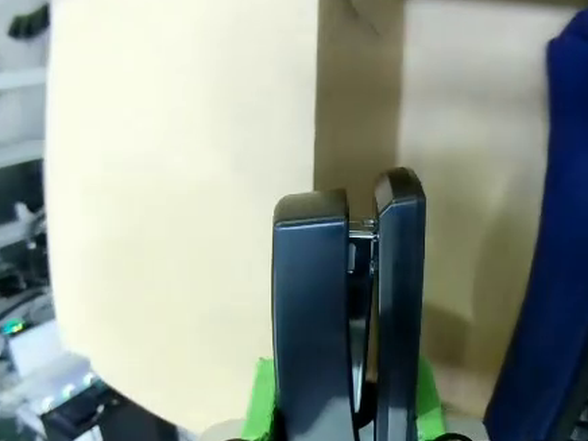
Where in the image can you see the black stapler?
(x=352, y=339)
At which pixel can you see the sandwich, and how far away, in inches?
Not found.
